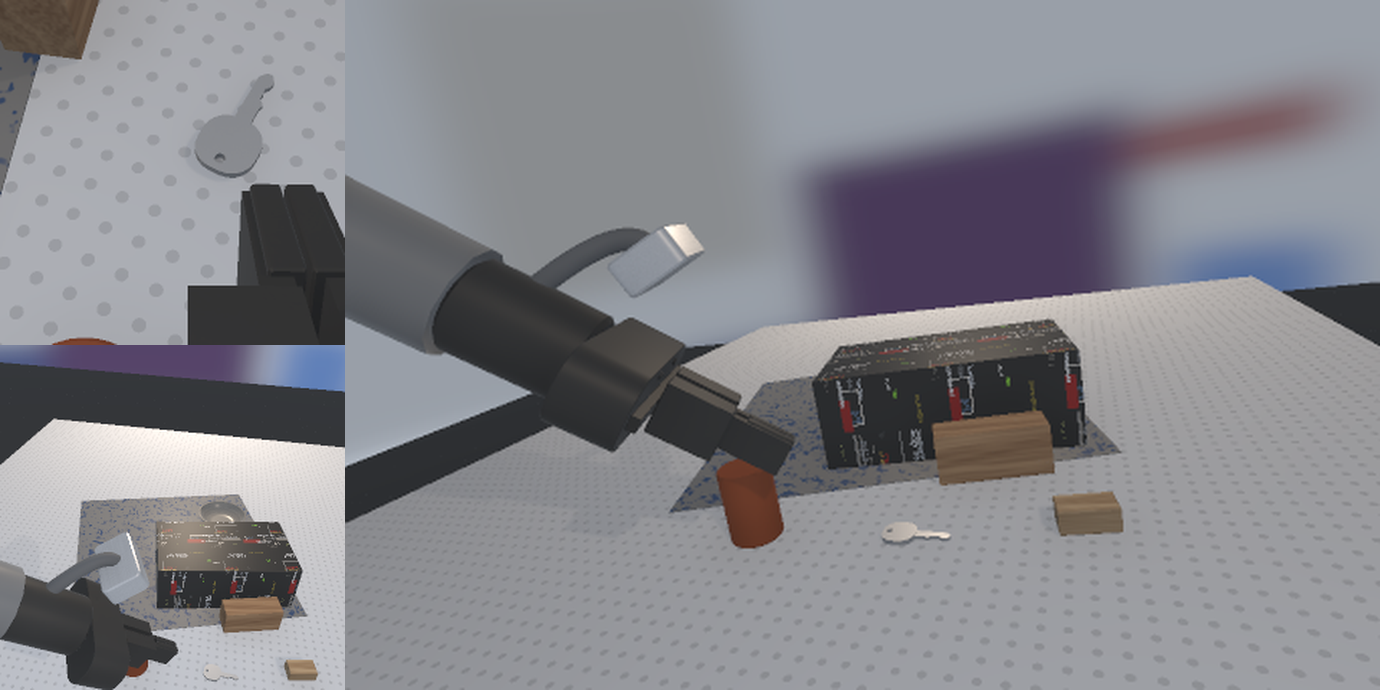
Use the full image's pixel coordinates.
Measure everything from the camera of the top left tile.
What distance separates the key at 234,135 from the camera?
A: 13 in
B: 9 in
C: 6 in
Answer: B
Range to pixel 116,13?
A: 16 in
B: 26 in
C: 42 in
D: 10 in
Answer: D
what is distance of pixel 221,231 to the camera
A: 6 in
B: 8 in
Answer: B
how far the key at 234,135 from pixel 132,217
A: 1 in
B: 3 in
C: 2 in
D: 6 in
Answer: C
Give me the range from the camera to pixel 132,217.
A: 8 in
B: 2 in
C: 5 in
D: 3 in
Answer: A
